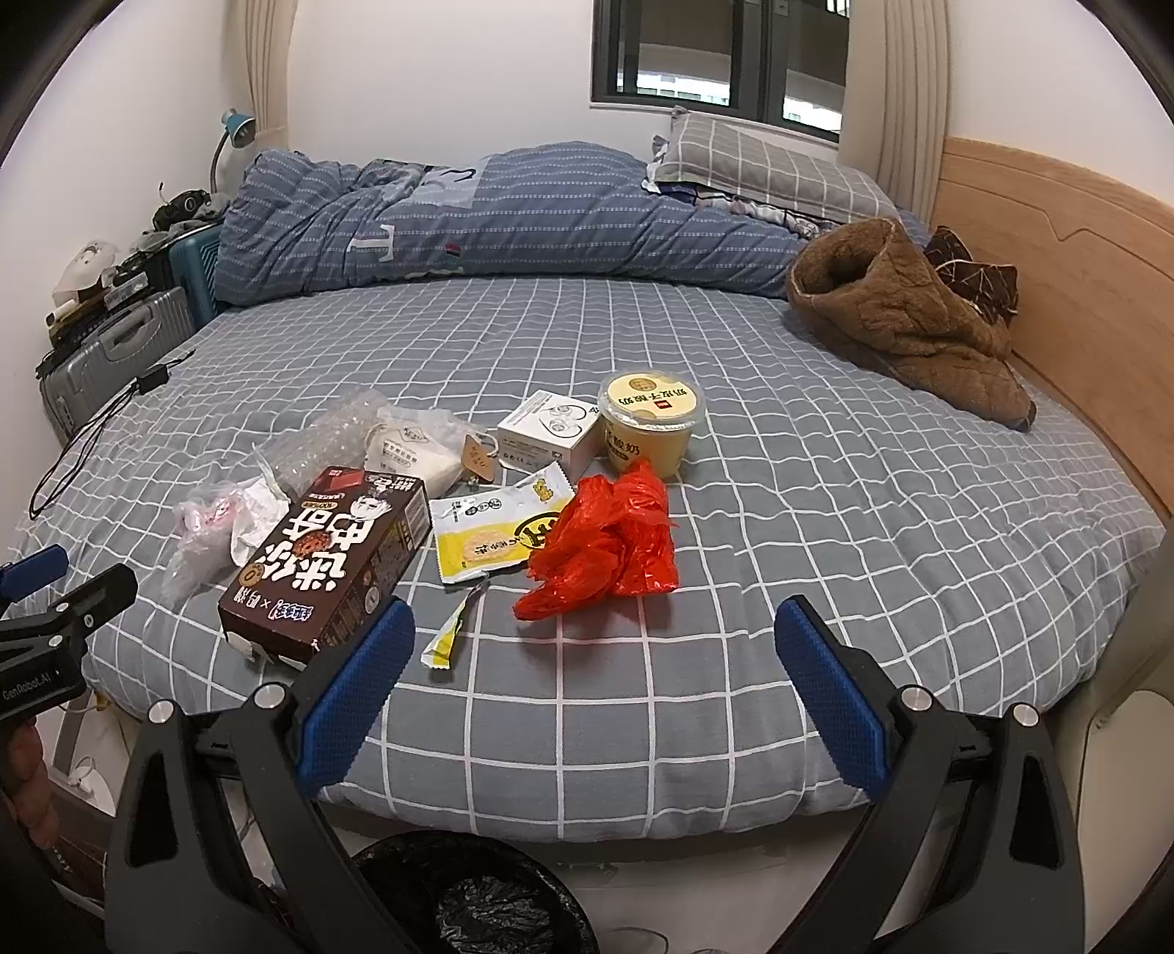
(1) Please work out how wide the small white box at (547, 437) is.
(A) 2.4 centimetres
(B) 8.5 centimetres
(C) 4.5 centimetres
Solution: B
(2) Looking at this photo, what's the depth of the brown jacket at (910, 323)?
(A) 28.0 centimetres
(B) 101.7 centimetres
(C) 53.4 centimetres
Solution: C
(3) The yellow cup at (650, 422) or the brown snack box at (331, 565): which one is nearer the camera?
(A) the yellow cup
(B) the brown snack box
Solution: B
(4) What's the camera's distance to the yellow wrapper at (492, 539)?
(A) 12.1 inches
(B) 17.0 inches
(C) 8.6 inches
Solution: A
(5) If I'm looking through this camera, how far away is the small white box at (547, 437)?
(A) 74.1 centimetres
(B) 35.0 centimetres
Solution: B
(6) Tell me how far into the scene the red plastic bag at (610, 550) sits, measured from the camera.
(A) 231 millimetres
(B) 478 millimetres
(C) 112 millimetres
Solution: A
